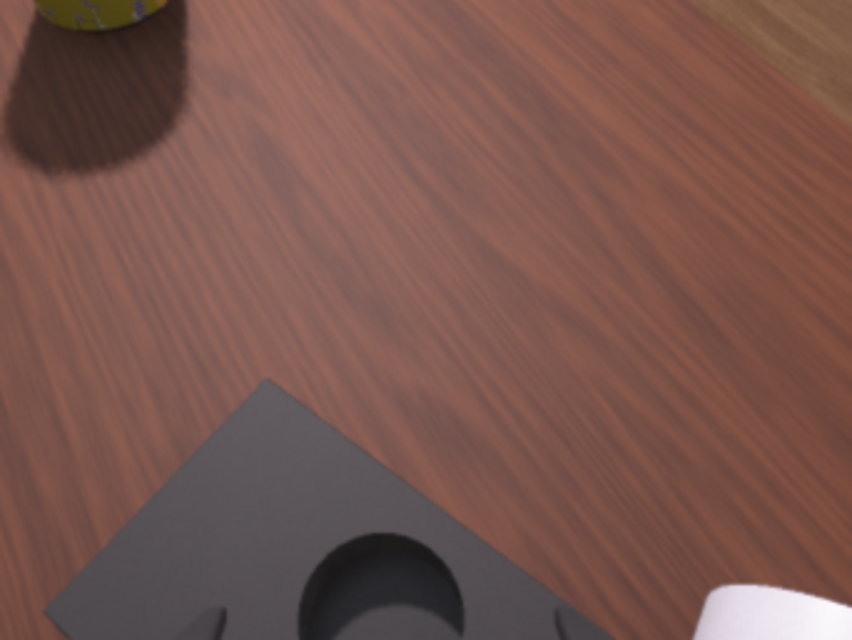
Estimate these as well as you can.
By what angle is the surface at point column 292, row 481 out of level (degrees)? 0
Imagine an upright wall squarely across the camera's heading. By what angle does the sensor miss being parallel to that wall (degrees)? 59
